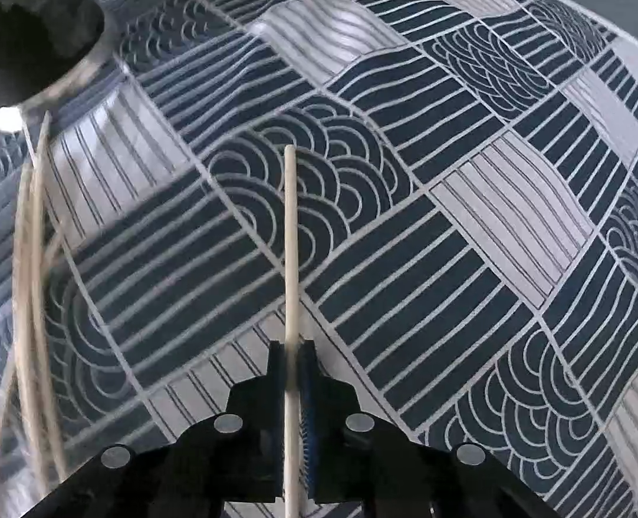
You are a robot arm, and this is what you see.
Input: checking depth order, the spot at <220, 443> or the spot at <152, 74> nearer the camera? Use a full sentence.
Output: The nearer to the camera, of the spot at <220, 443> and the spot at <152, 74>, is the spot at <220, 443>.
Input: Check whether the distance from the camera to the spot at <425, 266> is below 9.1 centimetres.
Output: no
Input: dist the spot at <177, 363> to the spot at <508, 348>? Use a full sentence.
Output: Measured in 3D, the distance from the spot at <177, 363> to the spot at <508, 348> is 13.4 centimetres.
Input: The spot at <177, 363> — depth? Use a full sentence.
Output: From the lens, the spot at <177, 363> is about 12.7 centimetres away.
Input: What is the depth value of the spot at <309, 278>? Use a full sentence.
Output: The z-distance from the camera to the spot at <309, 278> is 14.0 centimetres.
